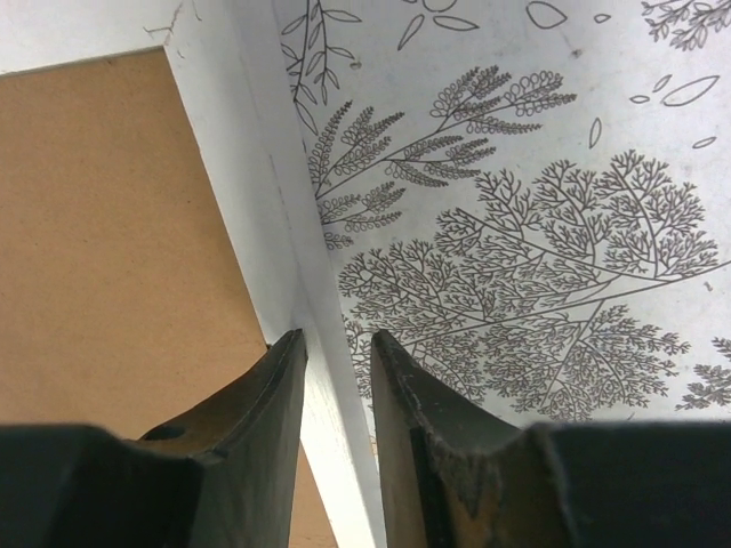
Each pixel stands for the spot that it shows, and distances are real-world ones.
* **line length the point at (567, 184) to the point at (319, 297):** 0.080 metres.
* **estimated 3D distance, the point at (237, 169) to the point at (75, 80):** 0.047 metres.
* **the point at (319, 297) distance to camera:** 0.161 metres.
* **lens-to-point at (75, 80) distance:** 0.125 metres.
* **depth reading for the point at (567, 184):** 0.136 metres.
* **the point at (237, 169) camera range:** 0.133 metres.
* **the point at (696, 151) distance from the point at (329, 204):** 0.096 metres.
